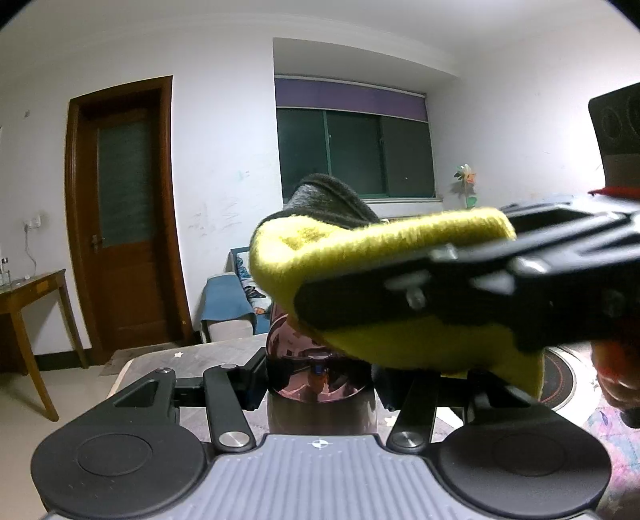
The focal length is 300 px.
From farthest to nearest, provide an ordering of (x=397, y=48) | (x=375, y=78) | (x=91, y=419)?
(x=375, y=78), (x=397, y=48), (x=91, y=419)

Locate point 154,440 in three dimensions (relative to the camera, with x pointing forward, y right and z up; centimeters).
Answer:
(5.3, -3.9, -3.7)

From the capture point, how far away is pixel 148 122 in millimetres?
2057

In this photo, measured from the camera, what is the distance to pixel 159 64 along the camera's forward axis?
174.7 cm

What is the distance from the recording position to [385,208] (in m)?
3.369

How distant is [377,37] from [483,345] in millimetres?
3475

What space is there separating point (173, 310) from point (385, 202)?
2580 millimetres

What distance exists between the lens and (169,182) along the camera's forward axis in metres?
2.026

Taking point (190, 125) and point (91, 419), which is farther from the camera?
point (190, 125)

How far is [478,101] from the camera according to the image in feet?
8.556

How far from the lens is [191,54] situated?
5.977ft

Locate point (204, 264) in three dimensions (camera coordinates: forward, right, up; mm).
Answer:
(2279, -950, 132)

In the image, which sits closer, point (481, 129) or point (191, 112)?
point (191, 112)

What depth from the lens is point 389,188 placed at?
3.485 m

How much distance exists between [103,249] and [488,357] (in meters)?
2.903

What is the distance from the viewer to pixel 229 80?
6.568 ft

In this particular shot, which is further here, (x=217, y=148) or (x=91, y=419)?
(x=217, y=148)

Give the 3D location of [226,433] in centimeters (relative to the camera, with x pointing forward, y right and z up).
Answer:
(6.3, -2.3, -3.7)

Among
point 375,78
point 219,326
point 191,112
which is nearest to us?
point 219,326

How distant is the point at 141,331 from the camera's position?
7.767 ft

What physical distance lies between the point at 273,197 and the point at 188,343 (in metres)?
1.404

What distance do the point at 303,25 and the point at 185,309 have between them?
9.371 feet

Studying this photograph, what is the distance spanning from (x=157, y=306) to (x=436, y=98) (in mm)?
4098
